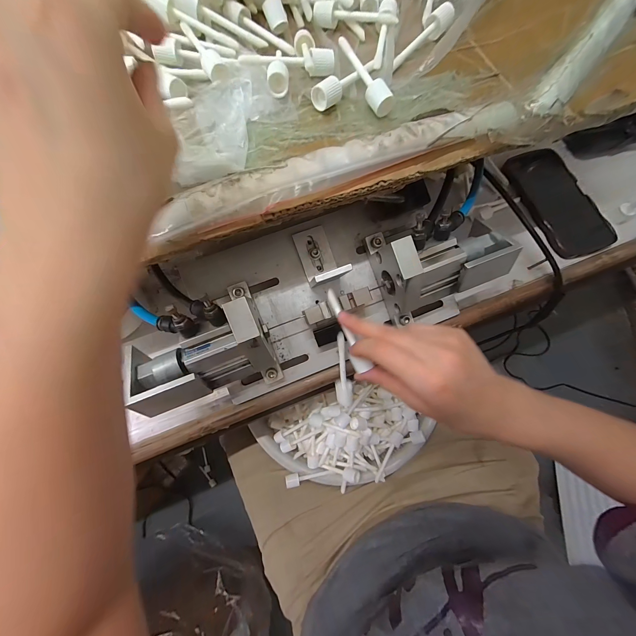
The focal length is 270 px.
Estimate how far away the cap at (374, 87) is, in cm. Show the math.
Edge pixels: (341, 36), (386, 115)
True span ≈ 8.0 cm
Span in the image = √((386 - 341)² + (115 - 36)²) = 91 px
Depth = focal length · true span / span in the image = 270 · 8.0 / 91 = 23.7 cm
